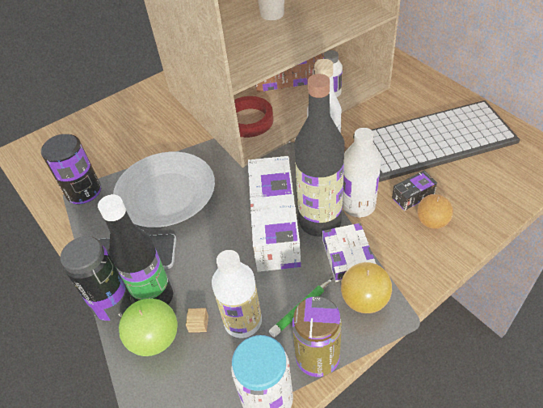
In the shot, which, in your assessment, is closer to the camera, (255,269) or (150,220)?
(255,269)

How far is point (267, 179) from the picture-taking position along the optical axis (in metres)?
0.909

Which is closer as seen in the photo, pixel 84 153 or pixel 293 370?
pixel 293 370

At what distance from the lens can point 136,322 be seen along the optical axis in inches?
29.59

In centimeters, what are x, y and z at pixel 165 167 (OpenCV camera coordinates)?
(-20.5, -7.1, 103.8)

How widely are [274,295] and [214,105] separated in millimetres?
378

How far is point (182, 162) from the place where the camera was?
1.037 m

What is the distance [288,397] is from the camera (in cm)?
68.9

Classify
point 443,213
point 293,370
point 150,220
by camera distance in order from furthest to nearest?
point 150,220, point 443,213, point 293,370

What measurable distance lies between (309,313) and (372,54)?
0.681 meters

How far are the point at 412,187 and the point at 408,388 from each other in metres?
0.775

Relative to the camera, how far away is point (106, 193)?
1017 millimetres

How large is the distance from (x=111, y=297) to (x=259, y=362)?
10.96 inches

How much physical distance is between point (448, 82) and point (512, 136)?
21.5 cm

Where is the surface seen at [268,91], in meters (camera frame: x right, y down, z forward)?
(-0.006, -0.248, 1.173)

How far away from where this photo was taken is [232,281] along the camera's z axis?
0.704 meters

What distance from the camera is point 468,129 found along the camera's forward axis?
1.037 metres

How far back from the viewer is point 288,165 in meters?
0.926

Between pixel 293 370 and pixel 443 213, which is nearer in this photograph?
pixel 293 370

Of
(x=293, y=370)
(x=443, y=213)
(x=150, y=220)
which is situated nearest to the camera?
(x=293, y=370)

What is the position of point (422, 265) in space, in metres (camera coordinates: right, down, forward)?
(0.249, 0.102, 0.860)

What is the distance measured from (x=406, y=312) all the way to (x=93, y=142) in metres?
0.716

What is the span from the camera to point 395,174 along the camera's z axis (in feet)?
3.214
